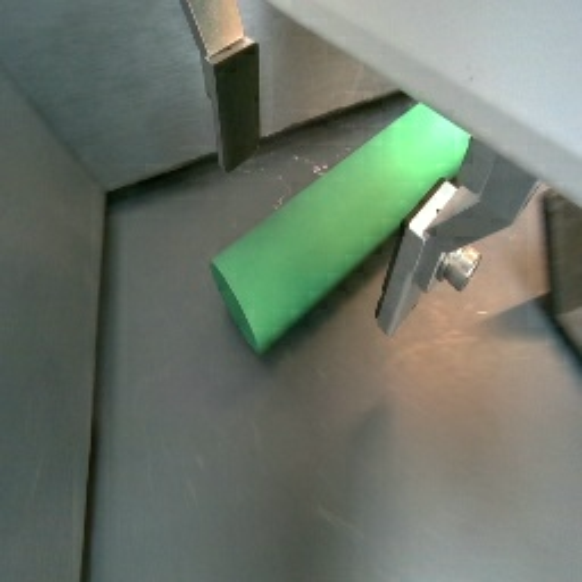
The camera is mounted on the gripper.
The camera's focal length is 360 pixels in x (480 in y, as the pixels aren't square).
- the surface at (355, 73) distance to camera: 9.5 in
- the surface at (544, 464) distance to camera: 5.2 in
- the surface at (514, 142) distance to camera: 2.4 in
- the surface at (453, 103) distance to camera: 2.6 in
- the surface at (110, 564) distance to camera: 5.2 in
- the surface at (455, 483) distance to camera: 5.3 in
